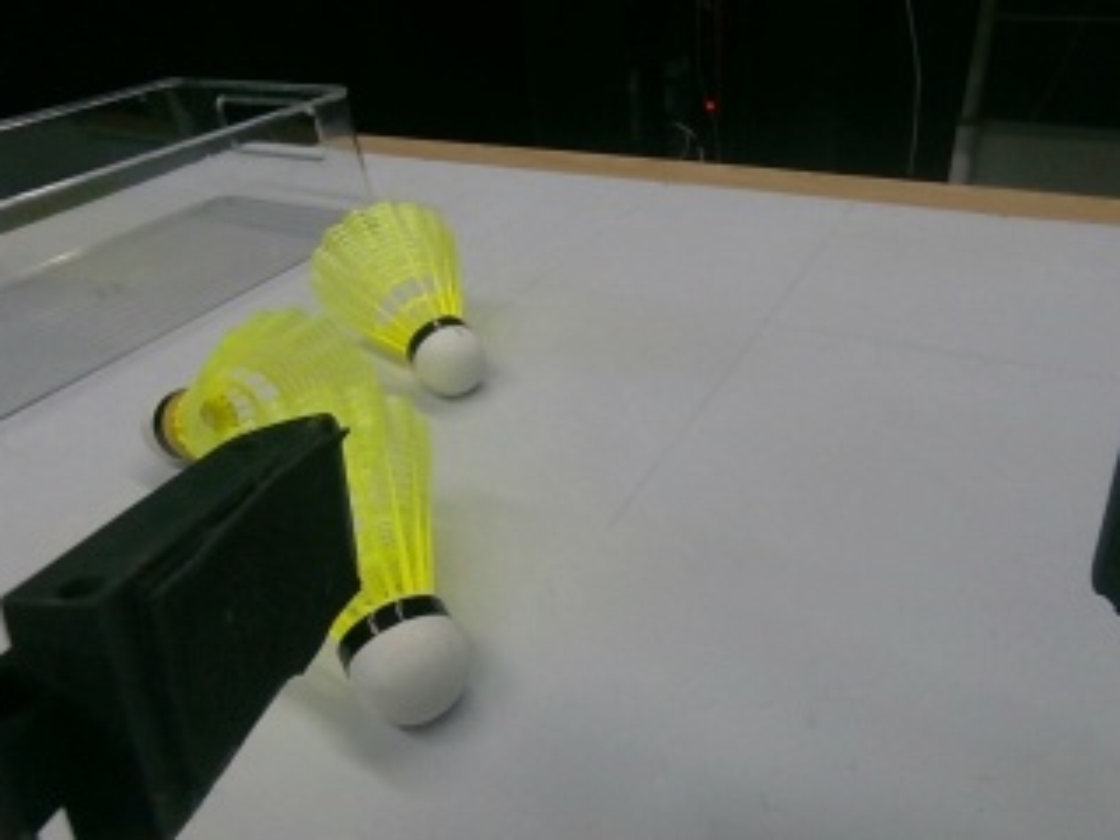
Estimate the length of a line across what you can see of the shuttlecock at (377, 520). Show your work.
Real size: about 8.4 cm
Edges: (352, 397), (418, 723)
Size in the image = sqrt((418 - 352)^2 + (723 - 397)^2) = 333 px
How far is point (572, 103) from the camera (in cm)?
154.5
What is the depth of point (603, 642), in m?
0.197
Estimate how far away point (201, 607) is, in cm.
6.1
